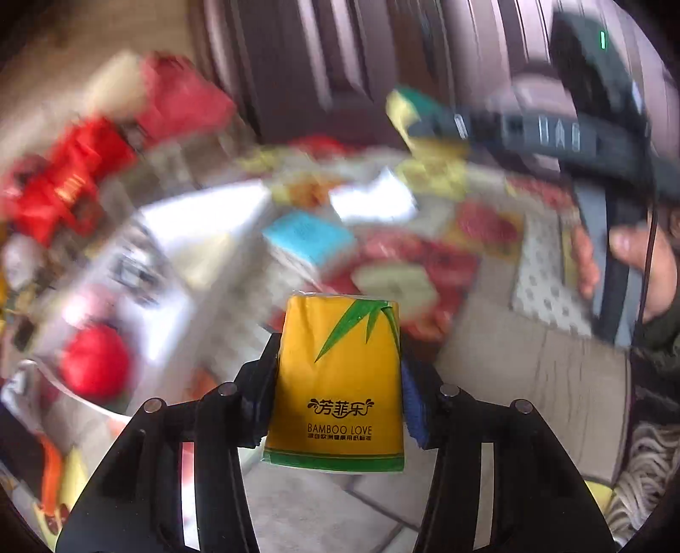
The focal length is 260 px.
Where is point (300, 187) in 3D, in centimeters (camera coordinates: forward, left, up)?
(40.2, 5.8, 14.7)

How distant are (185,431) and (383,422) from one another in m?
0.07

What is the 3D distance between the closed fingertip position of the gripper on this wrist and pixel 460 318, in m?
0.10

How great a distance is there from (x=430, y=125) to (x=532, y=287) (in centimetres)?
15.4

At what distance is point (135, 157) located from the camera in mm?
543

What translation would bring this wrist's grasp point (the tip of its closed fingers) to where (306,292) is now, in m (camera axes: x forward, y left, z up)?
(0.086, 0.025, 0.024)

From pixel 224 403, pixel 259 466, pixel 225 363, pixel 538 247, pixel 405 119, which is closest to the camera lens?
pixel 224 403

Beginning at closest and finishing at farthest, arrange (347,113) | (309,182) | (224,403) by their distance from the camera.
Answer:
(224,403)
(309,182)
(347,113)

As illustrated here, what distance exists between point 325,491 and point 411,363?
8.4 cm

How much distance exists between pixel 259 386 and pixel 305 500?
7.9cm

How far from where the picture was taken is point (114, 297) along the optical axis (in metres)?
0.24

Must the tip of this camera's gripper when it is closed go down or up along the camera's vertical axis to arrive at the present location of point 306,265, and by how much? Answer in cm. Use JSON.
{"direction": "up", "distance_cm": 4.6}

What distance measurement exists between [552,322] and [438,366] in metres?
0.10

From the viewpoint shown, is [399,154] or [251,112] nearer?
[399,154]

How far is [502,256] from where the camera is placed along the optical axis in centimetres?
21.2

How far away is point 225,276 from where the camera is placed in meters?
0.21

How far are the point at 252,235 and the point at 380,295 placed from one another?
14.9cm

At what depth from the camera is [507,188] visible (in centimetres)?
30.8

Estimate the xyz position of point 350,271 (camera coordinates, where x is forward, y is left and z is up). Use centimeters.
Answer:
(22.7, -1.3, 0.7)

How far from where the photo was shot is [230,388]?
7.6 centimetres

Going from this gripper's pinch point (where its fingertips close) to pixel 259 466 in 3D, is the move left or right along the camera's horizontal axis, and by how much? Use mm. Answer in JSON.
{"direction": "left", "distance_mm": 43}

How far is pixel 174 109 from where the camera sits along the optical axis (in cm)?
52.9

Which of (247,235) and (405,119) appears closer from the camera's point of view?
(405,119)

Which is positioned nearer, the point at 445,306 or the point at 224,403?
the point at 224,403

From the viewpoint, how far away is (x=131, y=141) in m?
0.59

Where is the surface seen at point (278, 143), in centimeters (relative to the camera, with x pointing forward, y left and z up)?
(83.4, 20.6, 48.3)

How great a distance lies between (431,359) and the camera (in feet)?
0.50
